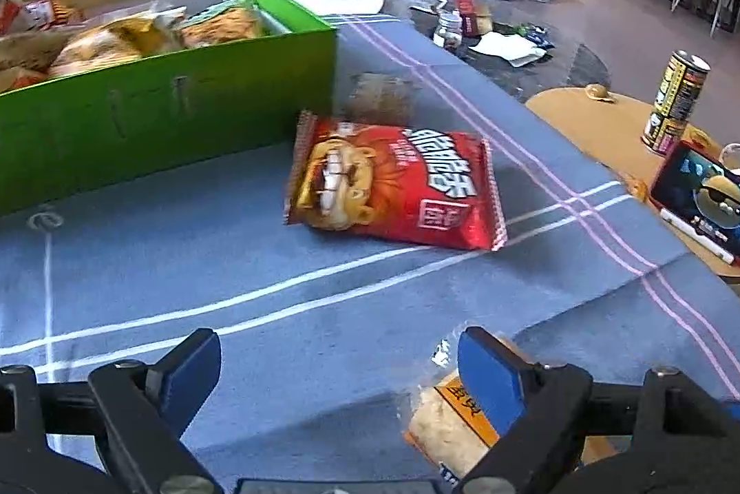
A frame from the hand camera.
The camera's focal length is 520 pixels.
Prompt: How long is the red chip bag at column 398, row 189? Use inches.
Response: I make the red chip bag at column 398, row 189 about 3.7 inches.

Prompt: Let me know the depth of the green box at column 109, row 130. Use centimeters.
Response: Somewhere near 22.8 centimeters.

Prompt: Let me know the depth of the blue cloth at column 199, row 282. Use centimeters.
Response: Approximately 20.1 centimeters.

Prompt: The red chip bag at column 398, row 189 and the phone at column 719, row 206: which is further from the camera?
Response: The phone is the farther one.

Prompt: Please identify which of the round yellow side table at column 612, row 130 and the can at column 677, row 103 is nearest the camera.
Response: The can is the nearer one.

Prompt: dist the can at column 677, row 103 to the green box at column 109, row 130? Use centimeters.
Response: They're about 55.2 centimeters apart.

